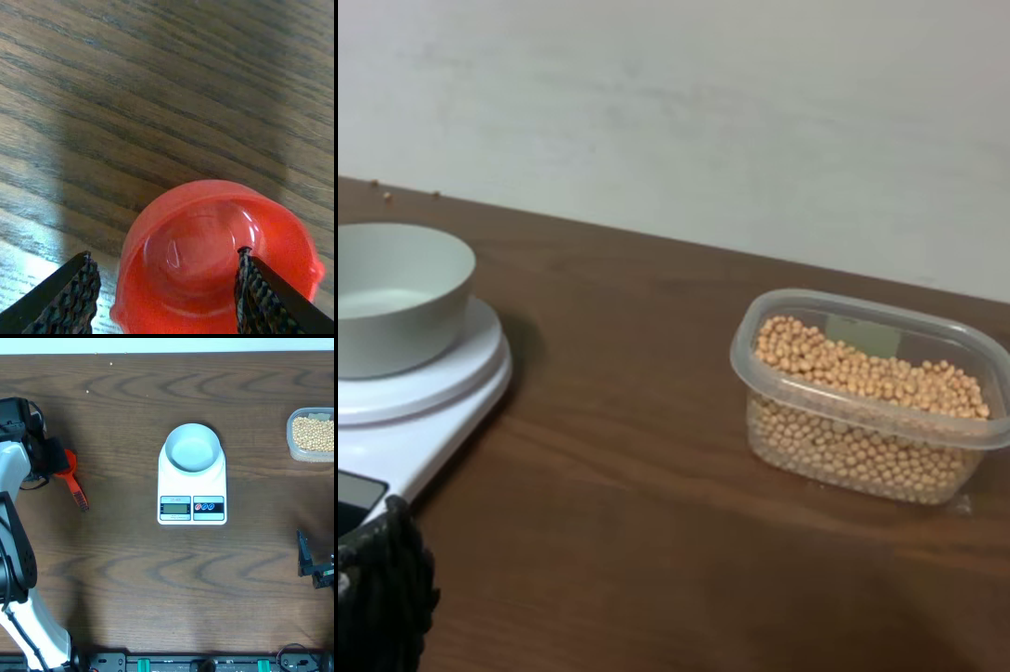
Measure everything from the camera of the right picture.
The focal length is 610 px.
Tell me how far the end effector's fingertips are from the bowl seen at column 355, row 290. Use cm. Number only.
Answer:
36.9
